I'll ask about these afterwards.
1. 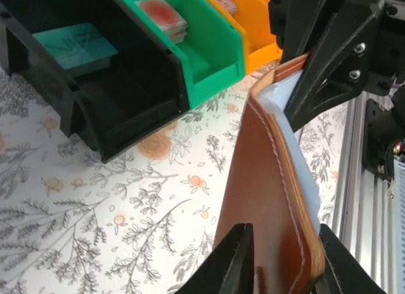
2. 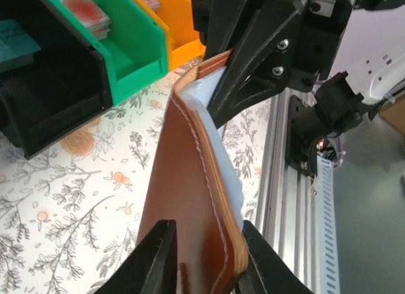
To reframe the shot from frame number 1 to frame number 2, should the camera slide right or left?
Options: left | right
right
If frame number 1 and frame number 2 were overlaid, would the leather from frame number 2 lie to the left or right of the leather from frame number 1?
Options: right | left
left
